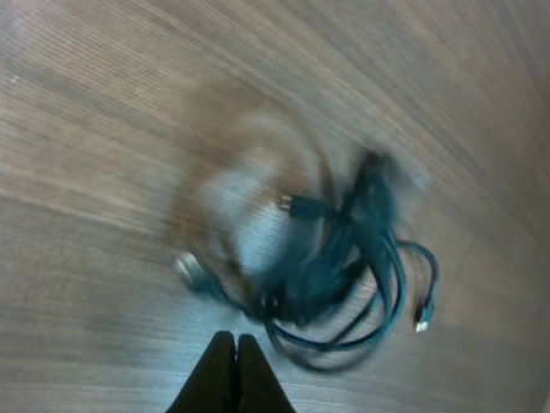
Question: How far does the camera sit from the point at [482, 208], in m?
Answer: 0.436 m

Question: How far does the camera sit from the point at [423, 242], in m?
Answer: 0.383 m

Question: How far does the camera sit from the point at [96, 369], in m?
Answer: 0.213 m

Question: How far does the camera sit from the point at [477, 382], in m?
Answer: 0.533 m

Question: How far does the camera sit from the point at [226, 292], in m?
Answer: 0.257 m

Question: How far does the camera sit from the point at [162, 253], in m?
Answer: 0.223 m

